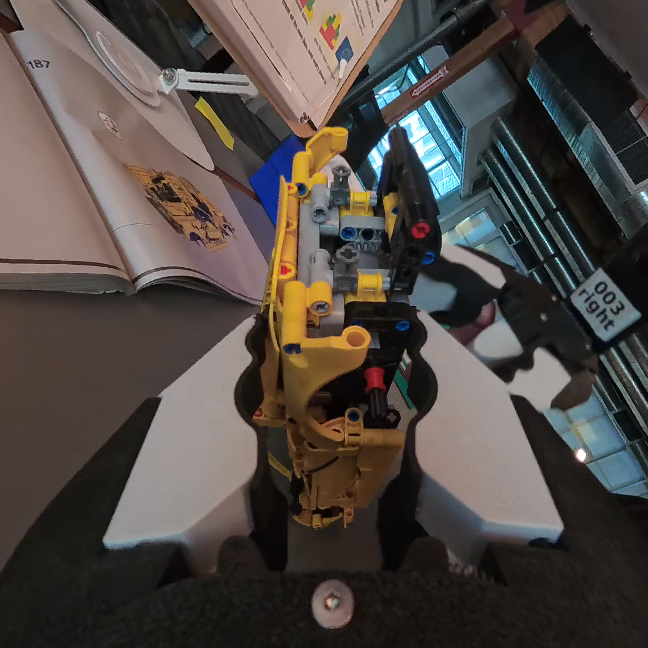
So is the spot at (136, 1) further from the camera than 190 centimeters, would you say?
yep

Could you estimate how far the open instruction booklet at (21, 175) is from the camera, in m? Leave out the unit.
0.204

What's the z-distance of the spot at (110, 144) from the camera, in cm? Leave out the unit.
27.9

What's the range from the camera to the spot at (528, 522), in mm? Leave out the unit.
60

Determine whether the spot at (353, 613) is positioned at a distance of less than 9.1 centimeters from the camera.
yep

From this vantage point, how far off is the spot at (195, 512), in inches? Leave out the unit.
2.5

